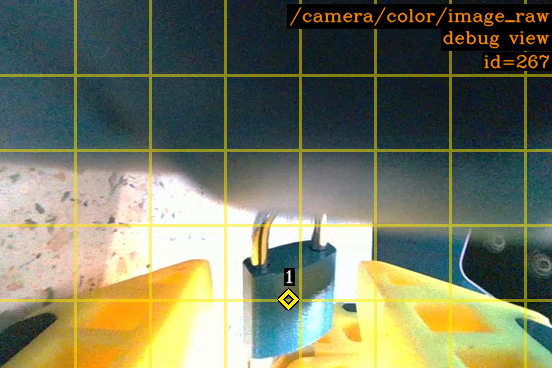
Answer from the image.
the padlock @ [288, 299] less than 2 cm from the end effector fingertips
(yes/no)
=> Yes.
